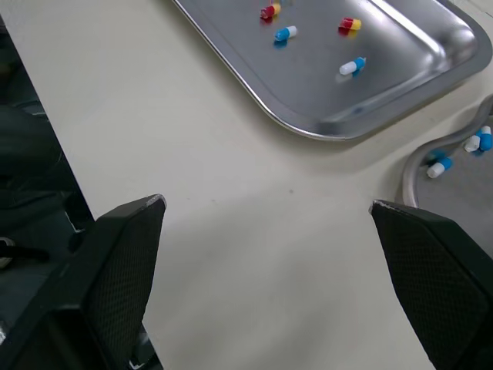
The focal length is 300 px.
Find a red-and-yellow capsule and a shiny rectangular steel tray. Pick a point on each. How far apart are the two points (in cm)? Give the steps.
Red-and-yellow capsule: at (350, 23), depth ≈ 25.2 cm
Shiny rectangular steel tray: at (420, 45), depth ≈ 25.8 cm
Difference across the image ≈ 6.7 cm
Depth difference = 25.8 - 25.2 = 0.6 cm
Straight-line distance = sqrt(difference across the image^2 + depth difference^2) = sqrt(6.7^2 + 0.6^2) = 6.7 cm
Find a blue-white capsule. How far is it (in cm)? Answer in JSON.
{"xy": [444, 163], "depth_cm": 18.6}
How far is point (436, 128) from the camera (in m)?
0.212
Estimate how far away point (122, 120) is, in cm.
19.1
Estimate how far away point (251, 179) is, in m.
0.181
